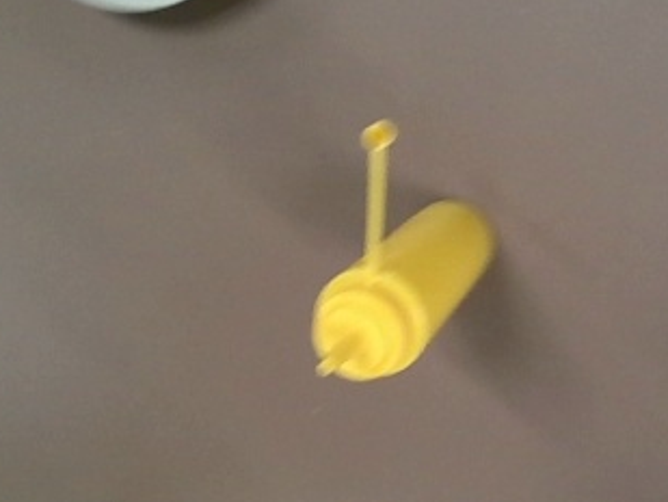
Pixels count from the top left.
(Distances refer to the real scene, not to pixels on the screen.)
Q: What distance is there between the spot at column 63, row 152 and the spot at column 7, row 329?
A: 5.8 inches
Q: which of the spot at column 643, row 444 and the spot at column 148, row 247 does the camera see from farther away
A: the spot at column 148, row 247
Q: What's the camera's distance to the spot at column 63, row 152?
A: 22.2 inches
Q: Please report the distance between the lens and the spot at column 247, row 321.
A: 21.2 inches
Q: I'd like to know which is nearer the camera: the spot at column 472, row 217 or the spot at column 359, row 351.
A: the spot at column 359, row 351
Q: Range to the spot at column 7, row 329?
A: 24.6 inches
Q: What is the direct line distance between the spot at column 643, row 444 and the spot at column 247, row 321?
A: 10.0 inches
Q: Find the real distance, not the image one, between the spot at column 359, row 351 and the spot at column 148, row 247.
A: 10.2 inches
